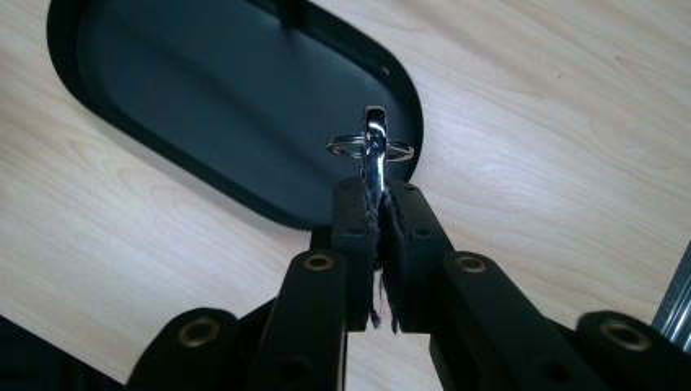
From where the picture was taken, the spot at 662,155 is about 29.2cm away.
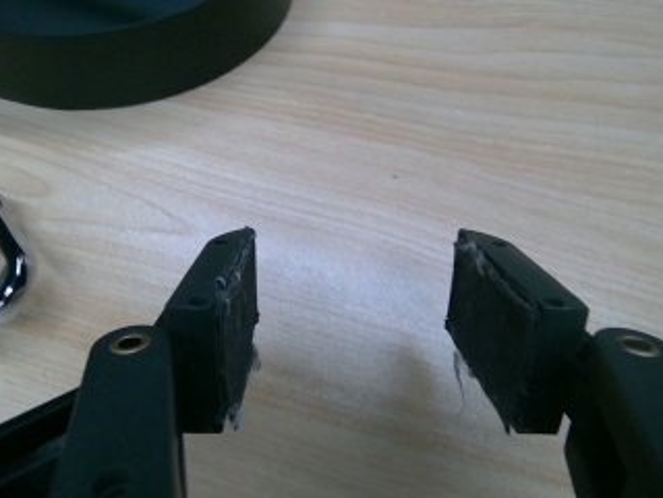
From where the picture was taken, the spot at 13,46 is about 13.5cm away.
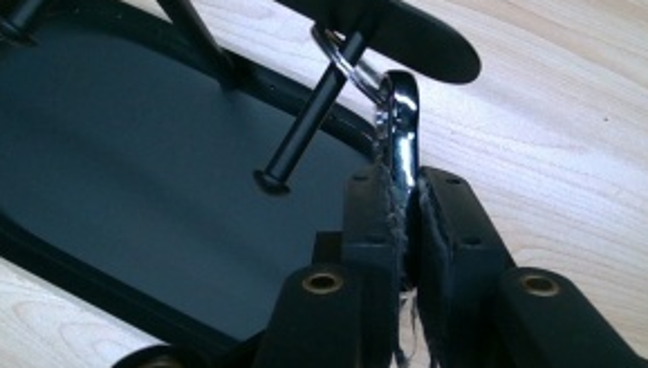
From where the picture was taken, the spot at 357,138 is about 29.0cm away.
